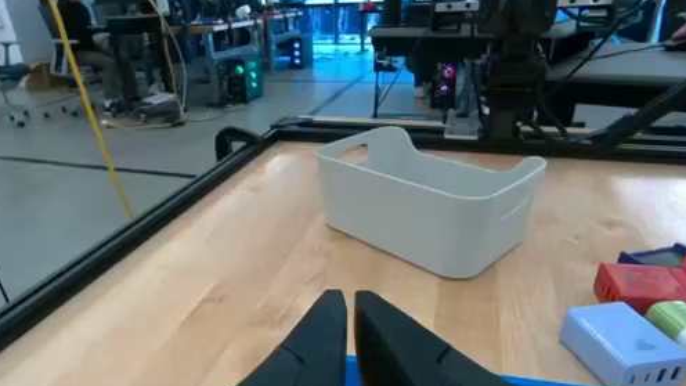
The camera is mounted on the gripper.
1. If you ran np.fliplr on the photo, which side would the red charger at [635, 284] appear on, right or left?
Left.
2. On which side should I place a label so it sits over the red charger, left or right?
Right.
